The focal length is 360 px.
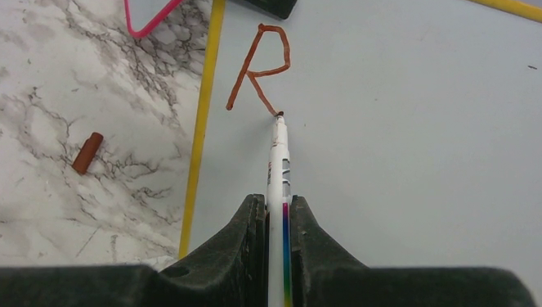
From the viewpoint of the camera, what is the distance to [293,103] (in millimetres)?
200

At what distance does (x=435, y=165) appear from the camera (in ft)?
0.717

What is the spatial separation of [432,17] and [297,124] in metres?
0.090

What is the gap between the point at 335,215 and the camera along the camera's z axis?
23.7 centimetres

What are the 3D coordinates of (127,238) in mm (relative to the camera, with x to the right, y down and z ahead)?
(-129, 77, 326)

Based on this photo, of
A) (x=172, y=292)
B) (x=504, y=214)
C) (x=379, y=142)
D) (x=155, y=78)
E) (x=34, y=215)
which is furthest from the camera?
(x=155, y=78)

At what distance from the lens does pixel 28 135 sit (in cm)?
34.6

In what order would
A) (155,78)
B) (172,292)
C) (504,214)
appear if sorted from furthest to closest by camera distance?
(155,78)
(504,214)
(172,292)

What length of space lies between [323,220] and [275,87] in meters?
0.098

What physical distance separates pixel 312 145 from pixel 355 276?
0.179m

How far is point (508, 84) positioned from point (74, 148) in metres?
0.360

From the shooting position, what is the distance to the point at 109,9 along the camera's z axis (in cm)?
42.2

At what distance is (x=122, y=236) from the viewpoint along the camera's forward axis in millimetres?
326

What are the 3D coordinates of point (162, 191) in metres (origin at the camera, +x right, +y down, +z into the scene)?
(-0.105, 0.037, 0.350)

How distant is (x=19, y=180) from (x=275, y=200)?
0.298 meters

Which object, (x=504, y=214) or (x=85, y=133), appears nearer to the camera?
(x=504, y=214)

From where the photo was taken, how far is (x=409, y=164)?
0.715ft

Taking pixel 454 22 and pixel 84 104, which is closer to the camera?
pixel 454 22

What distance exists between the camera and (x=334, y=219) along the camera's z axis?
0.238 metres

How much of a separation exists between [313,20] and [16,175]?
11.99 inches

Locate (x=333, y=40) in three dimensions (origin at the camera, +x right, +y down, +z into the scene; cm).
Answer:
(3.2, -5.8, 18.2)

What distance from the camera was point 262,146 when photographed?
21.4 cm

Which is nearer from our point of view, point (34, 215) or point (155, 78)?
point (34, 215)
